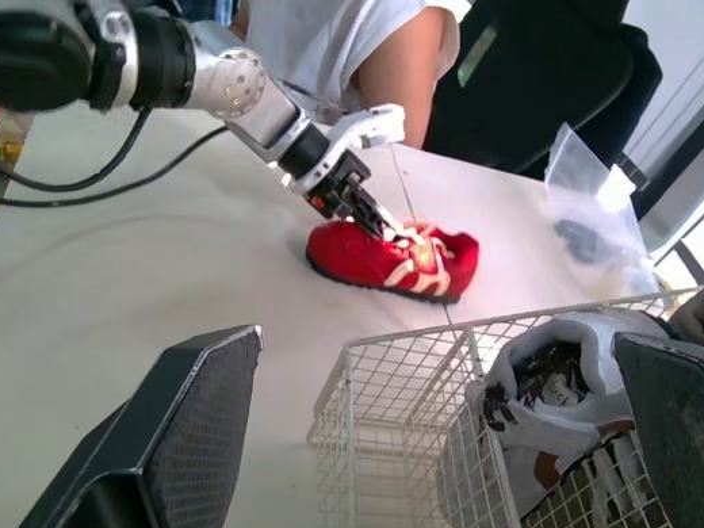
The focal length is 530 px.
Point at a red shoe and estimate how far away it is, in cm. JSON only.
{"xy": [428, 264], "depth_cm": 49.6}
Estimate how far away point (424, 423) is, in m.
0.425
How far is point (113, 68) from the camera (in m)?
0.324
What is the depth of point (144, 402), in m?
0.067
